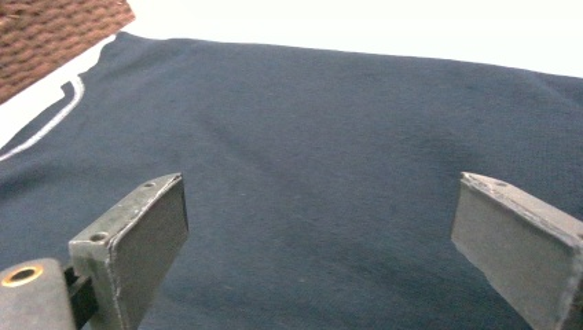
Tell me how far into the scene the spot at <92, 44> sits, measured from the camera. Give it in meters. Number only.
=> 0.427
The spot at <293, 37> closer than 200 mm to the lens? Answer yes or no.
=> No.
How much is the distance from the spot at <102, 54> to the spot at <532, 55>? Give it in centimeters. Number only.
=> 46.5
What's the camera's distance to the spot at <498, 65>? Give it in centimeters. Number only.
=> 20.6
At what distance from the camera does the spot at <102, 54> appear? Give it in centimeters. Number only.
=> 39.5
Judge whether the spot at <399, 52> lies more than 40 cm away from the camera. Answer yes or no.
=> No.
